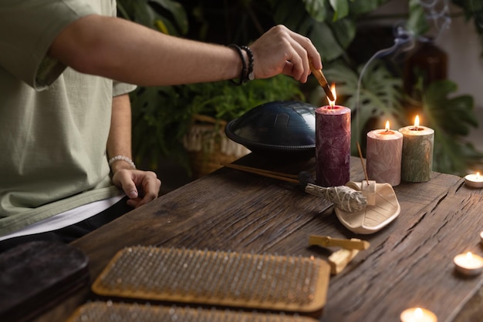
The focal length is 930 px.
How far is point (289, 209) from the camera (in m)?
1.664
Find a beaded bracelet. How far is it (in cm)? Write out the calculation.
Pixel: (250, 63)
Opposite edges: (248, 46), (251, 79)
Size in pixels = sqrt((251 - 248)^2 + (79 - 46)^2) = 33 px
Real size ≈ 5.9 cm
Depth = focal length * real size / size in pixels = 930 * 5.9 / 33 = 166.3 cm
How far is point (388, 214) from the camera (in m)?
1.611
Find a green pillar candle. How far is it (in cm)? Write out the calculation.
Pixel: (417, 153)
Opposite edges: (416, 182), (418, 125)
Size in pixels = sqrt((418 - 416)^2 + (182 - 125)^2) = 57 px
Real size ≈ 10.7 cm
Depth = focal length * real size / size in pixels = 930 * 10.7 / 57 = 174.6 cm
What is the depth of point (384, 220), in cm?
158.9
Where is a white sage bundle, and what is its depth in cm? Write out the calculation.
Pixel: (339, 196)
Opposite edges: (305, 186), (366, 203)
Size in pixels = sqrt((366 - 305)^2 + (203 - 186)^2) = 63 px
Real size ≈ 11.1 cm
Depth = focal length * real size / size in pixels = 930 * 11.1 / 63 = 163.9 cm
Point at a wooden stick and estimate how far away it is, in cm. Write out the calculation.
Pixel: (265, 172)
Opposite edges: (221, 163), (299, 181)
Size in pixels = sqrt((299 - 221)^2 + (181 - 163)^2) = 80 px
Real size ≈ 15.5 cm
Depth = focal length * real size / size in pixels = 930 * 15.5 / 80 = 180.2 cm
